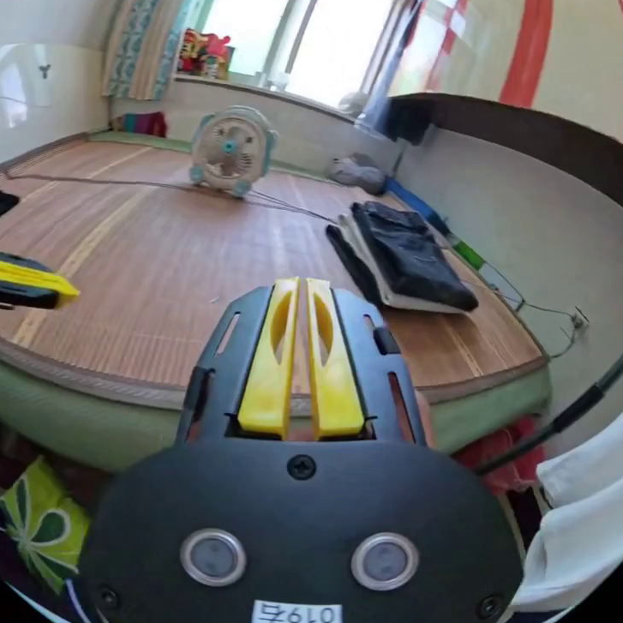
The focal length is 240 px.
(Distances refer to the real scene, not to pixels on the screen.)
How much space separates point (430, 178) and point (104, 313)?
2.03 m

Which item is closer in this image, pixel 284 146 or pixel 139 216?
pixel 139 216

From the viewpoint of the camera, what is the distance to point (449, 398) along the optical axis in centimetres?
43.3

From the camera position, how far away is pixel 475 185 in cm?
118.7

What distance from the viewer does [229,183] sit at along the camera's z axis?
2.593 ft

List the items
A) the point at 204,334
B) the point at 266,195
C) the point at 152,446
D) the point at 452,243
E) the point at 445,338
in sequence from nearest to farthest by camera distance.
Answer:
the point at 152,446 < the point at 204,334 < the point at 445,338 < the point at 266,195 < the point at 452,243

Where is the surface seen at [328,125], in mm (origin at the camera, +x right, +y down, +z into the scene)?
(151, -1455, 1532)

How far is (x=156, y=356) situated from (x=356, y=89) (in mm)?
2479

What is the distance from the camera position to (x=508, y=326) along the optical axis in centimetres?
77.0

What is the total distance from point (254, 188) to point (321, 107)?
1.18 meters

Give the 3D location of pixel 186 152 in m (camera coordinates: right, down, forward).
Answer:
(-0.767, -0.947, 1.131)

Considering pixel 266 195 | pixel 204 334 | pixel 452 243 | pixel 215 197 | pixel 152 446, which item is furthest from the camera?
pixel 452 243

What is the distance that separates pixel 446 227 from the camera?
1.38 m

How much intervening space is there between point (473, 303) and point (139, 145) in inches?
76.18

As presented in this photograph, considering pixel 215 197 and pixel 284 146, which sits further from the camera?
pixel 284 146

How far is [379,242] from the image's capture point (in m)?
0.56

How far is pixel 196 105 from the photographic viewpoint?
122.3 cm

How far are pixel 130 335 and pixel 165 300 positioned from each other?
0.310 feet

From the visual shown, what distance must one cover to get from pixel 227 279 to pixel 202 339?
161 millimetres

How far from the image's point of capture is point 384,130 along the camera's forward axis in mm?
1390

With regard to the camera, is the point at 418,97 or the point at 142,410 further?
the point at 418,97

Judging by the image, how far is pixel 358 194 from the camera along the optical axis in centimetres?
144.6

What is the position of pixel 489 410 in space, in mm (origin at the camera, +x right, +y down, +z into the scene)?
(435, 256, 476)
